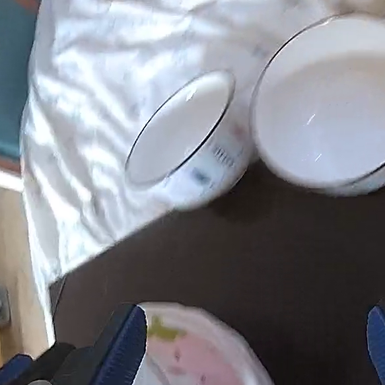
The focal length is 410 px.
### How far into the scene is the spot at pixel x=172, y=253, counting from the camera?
35.9 cm, roughly.

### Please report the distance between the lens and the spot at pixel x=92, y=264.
It's about 43.6 cm away.

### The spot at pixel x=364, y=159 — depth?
I'd say 22.9 cm.

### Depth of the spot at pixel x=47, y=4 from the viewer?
Roughly 79.4 cm from the viewpoint.

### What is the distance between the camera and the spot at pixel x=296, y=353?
The camera is 25.4 cm from the spot at pixel x=296, y=353.

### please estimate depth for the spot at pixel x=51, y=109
Around 58.6 cm.

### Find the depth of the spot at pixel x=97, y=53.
53.7 cm, roughly.

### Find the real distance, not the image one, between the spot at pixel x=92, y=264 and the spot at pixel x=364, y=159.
About 31.4 cm apart.

